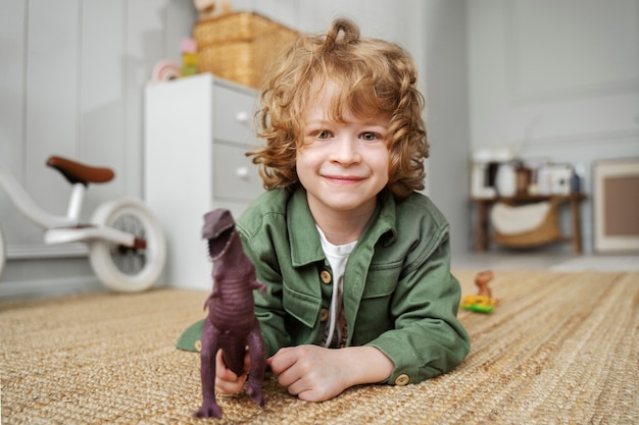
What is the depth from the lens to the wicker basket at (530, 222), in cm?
308.4
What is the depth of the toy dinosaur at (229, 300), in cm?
43.9
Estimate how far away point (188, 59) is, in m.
1.66
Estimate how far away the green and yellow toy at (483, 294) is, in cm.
110.6
